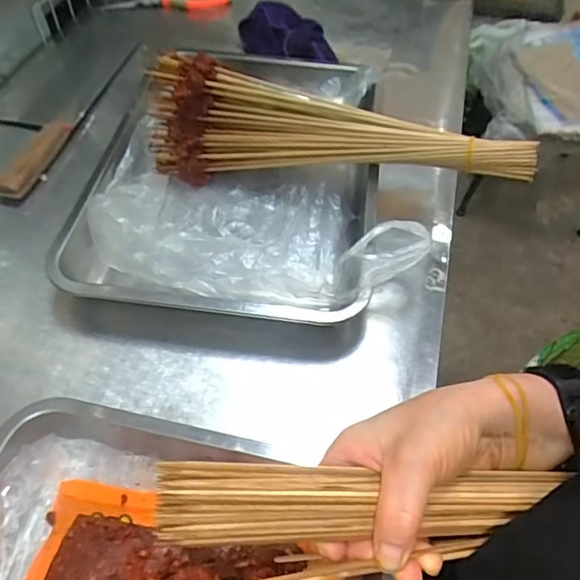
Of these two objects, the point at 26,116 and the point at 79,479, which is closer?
the point at 79,479

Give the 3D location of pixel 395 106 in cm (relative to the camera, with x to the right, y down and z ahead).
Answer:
(15.4, -26.6, 75.1)

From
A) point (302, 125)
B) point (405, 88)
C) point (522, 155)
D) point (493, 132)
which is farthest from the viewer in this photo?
point (493, 132)

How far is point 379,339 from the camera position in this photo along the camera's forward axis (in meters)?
0.48

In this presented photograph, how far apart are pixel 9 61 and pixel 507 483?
79.6 centimetres

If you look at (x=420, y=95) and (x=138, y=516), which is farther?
(x=420, y=95)

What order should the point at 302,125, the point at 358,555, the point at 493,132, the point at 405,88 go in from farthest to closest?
the point at 493,132, the point at 405,88, the point at 302,125, the point at 358,555

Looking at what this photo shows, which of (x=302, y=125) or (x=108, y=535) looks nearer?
(x=108, y=535)

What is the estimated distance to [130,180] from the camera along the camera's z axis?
0.57 m

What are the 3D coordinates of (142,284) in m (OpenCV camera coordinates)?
(-0.145, -0.005, 0.508)

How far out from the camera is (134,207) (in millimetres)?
500

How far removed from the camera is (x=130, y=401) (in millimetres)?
433

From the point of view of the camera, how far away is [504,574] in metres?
0.25

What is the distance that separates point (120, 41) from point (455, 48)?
543 mm

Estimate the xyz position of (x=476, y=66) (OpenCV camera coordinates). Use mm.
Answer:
(475, -568, 1313)

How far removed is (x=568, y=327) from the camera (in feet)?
4.17

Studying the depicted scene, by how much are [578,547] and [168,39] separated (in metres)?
0.91

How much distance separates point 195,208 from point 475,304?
0.91m

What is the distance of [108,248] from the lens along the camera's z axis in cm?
47.2

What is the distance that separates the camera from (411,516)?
9.74 inches

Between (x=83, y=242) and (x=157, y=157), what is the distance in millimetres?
140

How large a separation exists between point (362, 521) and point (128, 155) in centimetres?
46.7

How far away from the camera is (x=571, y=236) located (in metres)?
1.38
